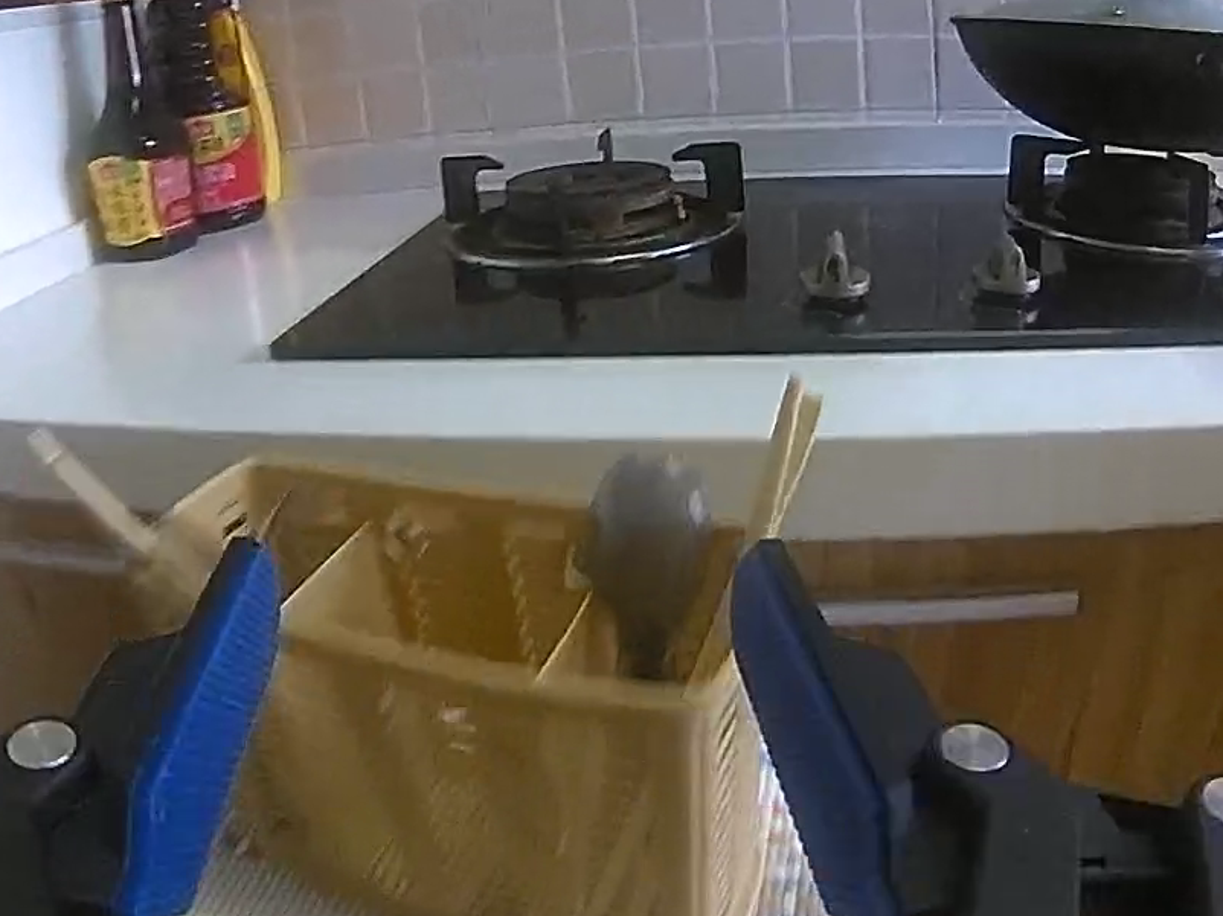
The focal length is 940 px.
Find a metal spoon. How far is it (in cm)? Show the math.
Position in the image: (644, 550)
Endpoints: (618, 647), (670, 459)
Span in pixels = sqrt((670 - 618)^2 + (647 - 459)^2) = 195 px
Actual span: about 5.3 cm
Depth = focal length * actual span / span in pixels = 940 * 5.3 / 195 = 25.5 cm
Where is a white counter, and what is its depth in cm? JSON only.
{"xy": [973, 389], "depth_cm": 37.3}
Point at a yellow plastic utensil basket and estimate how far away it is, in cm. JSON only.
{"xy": [516, 776], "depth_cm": 21.1}
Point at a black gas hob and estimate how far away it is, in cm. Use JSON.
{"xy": [818, 275], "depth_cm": 47.7}
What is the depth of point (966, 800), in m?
0.066
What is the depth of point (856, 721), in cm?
7.9
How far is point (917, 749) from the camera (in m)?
0.075
